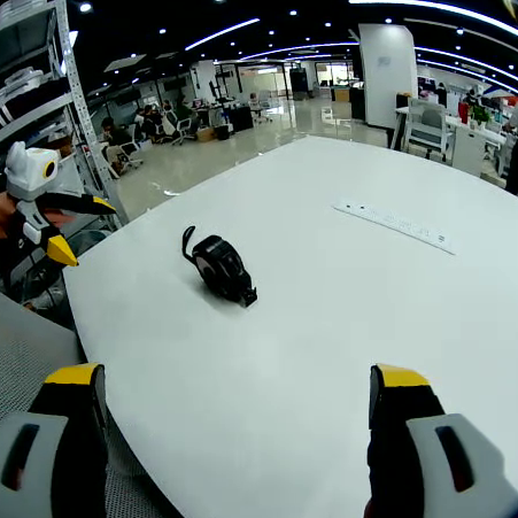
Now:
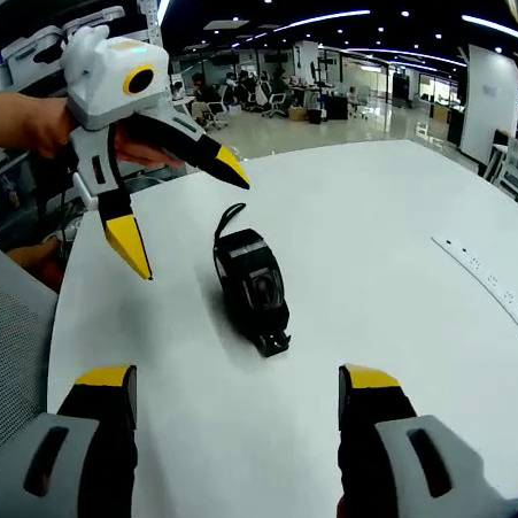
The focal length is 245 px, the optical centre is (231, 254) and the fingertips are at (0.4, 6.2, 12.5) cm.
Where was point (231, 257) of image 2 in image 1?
[208, 252]
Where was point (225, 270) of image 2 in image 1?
[207, 261]
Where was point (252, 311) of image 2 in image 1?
[230, 280]
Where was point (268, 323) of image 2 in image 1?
[240, 285]
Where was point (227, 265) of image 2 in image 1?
[208, 257]
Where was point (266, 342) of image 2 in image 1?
[243, 297]
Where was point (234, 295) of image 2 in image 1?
[216, 273]
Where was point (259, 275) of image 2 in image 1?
[227, 255]
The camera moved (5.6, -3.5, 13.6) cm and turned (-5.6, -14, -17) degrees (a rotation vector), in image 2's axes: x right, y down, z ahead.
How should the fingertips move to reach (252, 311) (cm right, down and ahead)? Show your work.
Match in image 1: (230, 280)
Lens distortion: small
With the camera's turn undone = (230, 280) rotated by (5.6, 14, 17) degrees = (286, 264)
Disparity in y = 264 - 311 = -47 px
Pixels from centre = 264 - 254 = 10 px
Depth = (focal length · move down - pixels from centre · move ahead) / disparity = (245 · (-3.5) - 10 · 13.6) / (-47) = (-857.5 - 136) / (-47) = -993.5 / (-47) = 21.1 cm
Right of the camera ≈ 1.8 cm
Down from the camera ≈ 5.1 cm
Offset = (right, down, depth) - fingertips = (1.8, 5.1, 21.1) - (0.4, 6.2, 12.5) = (1.4, -1.1, 8.6) cm
Between the fingers? no
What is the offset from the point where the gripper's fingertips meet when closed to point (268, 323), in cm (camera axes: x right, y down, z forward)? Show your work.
Match in image 1: (240, 285)
Lens distortion: small
With the camera's turn undone = (240, 285) rotated by (5.6, 14, 17) degrees = (294, 272)
Disparity in y = 272 - 323 = -51 px
Pixels from centre = 272 - 254 = 18 px
Depth = (focal length · move down - pixels from centre · move ahead) / disparity = (245 · (-3.5) - 18 · 13.6) / (-51) = (-857.5 - 244.8) / (-51) = -1102.3 / (-51) = 21.6 cm
Right of the camera ≈ 3.3 cm
Down from the camera ≈ 6.3 cm
Offset = (right, down, depth) - fingertips = (3.3, 6.3, 21.6) - (0.4, 6.2, 12.5) = (2.9, 0.1, 9.1) cm
Between the fingers? no
